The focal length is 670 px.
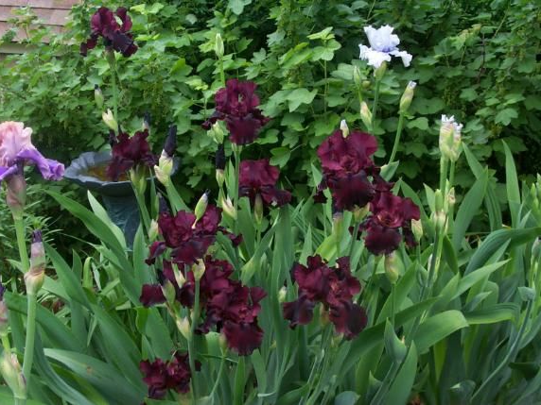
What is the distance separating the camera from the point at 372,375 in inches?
65.1

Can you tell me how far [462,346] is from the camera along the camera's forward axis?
1746 mm

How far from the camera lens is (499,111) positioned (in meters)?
2.94

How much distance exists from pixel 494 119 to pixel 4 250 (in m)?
2.16

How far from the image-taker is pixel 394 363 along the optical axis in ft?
4.86

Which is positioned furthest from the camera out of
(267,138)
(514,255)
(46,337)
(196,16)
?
(196,16)

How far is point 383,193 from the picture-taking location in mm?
1303

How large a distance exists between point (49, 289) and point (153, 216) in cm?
36

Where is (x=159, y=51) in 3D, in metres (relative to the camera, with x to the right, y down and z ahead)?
(-0.53, -0.72, 3.18)

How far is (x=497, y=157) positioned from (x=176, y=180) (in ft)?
5.14

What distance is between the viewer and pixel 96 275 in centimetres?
217

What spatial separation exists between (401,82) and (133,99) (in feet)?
4.30

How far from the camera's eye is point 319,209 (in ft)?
8.13

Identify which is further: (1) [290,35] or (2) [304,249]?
(1) [290,35]

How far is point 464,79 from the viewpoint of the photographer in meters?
3.21

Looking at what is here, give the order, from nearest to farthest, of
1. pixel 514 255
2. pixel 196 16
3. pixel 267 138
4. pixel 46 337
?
pixel 46 337, pixel 514 255, pixel 267 138, pixel 196 16

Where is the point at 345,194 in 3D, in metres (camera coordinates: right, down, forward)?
(0.14, -0.01, 1.23)

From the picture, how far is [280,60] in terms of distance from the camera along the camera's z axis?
9.91ft

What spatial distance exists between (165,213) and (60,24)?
372cm

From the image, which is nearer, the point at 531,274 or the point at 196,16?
the point at 531,274

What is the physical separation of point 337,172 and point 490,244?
748 mm

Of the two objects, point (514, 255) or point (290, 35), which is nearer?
point (514, 255)

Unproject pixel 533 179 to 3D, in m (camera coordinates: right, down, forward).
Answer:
(1.23, -0.11, 3.15)
